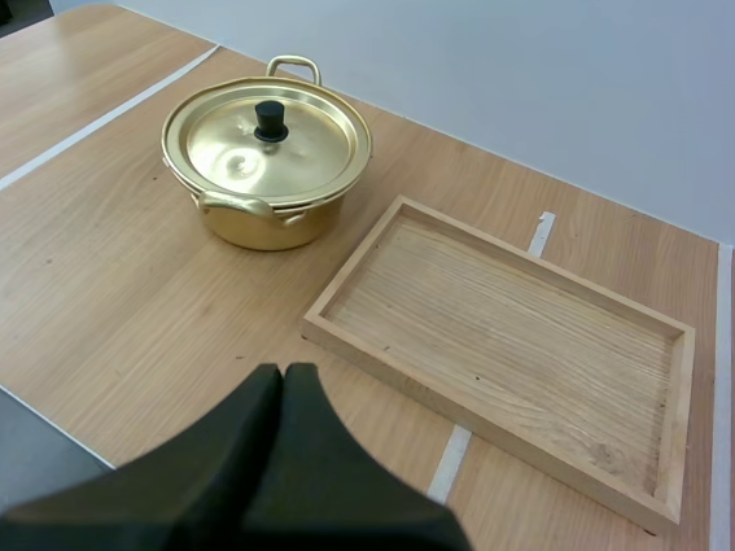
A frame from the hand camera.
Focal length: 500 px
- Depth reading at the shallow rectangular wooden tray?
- Approx. 15.3 inches
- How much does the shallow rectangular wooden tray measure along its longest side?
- Approx. 10.2 inches
